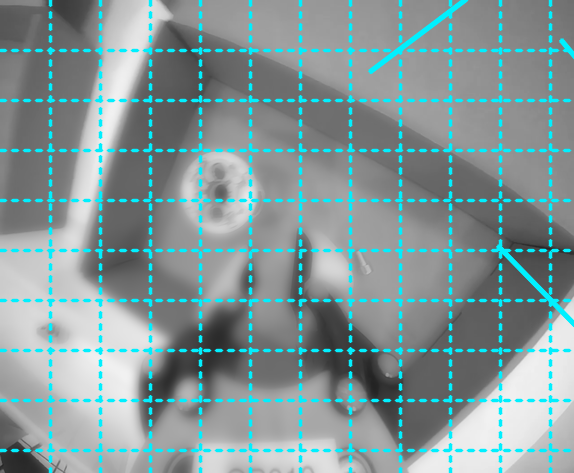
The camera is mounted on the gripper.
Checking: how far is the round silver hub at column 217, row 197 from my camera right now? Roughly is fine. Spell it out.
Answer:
six inches
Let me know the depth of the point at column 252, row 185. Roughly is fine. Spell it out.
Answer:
six inches
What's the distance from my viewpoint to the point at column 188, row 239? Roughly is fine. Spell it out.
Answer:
nine inches
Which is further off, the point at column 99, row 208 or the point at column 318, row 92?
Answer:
the point at column 99, row 208
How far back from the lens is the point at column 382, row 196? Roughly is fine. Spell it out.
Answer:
eight inches
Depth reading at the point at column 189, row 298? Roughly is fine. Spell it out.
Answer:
nine inches
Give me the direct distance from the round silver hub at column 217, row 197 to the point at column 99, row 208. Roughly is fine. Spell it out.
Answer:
four inches
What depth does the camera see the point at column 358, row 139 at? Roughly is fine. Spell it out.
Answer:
seven inches
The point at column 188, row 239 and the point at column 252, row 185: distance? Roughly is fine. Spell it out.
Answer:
five inches
